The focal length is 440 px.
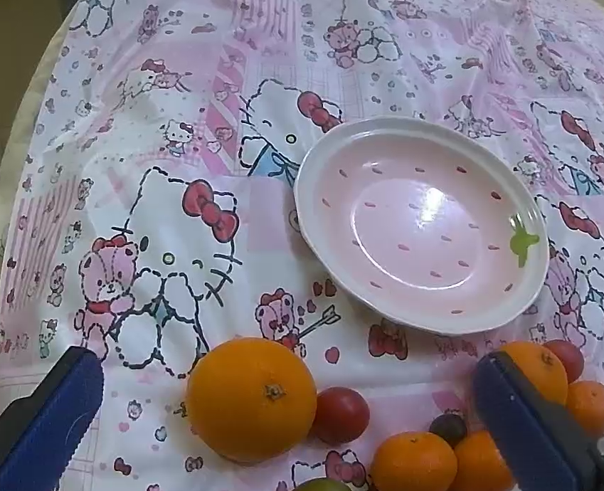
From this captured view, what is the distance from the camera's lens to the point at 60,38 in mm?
352

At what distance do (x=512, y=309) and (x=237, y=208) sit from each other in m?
0.198

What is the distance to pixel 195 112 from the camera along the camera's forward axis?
0.331 metres

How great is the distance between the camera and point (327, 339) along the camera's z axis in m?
0.257

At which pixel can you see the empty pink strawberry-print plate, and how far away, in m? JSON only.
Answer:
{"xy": [320, 170], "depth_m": 0.323}

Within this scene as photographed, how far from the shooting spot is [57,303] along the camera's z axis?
0.234 m

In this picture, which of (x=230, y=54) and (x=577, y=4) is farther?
(x=577, y=4)

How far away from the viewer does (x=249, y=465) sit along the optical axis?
0.199 metres

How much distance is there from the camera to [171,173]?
0.938 ft

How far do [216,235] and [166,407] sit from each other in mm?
112

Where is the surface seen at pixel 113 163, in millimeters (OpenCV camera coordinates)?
(-137, -59, 294)

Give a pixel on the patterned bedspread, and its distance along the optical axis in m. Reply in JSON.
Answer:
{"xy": [171, 70], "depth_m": 0.360}

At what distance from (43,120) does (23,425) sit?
35.8 centimetres

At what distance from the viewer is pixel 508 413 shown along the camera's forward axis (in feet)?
0.285

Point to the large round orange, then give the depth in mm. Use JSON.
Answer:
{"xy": [250, 406], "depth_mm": 183}

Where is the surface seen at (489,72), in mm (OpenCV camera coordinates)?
(232, -209, 471)

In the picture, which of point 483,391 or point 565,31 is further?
point 565,31

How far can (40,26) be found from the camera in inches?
22.70

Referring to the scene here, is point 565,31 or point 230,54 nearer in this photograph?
point 230,54

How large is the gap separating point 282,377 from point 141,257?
11.7cm
